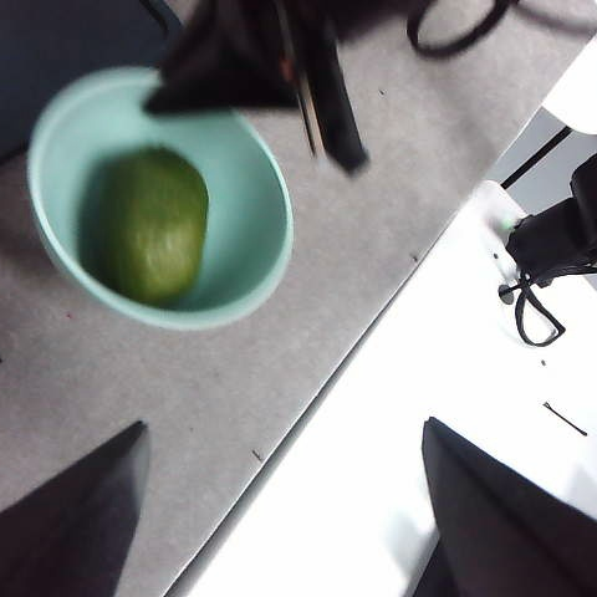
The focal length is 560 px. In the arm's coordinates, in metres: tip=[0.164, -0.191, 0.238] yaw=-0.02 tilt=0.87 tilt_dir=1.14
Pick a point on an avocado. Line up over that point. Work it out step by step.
Avocado: at (156, 226)
Spot straight below the gripper: (115, 505)
Gap right in the image: about -0.011 m (measured in the arm's xy plane; from this camera angle, the point appears right of the landing spot)
Gap up in the image: about 0.121 m
Image right, in the arm's axes = (cos(yaw), sin(yaw)) = (cos(-0.02), sin(-0.02)) = (1.000, -0.020)
Image up, in the arm's axes = (-sin(yaw), cos(yaw)) = (0.020, 1.000)
Move = gap right * image right + gap up * image up = -0.011 * (1.000, -0.020) + 0.121 * (0.020, 1.000) = (-0.009, 0.121) m
Target = tip + move = (0.164, -0.191) + (-0.009, 0.121) = (0.155, -0.070) m
Length of the move = sqrt((-0.009)^2 + 0.121^2) = 0.121 m
Lined up before moving (within 0.02 m)? 0.121 >= 0.02, so no
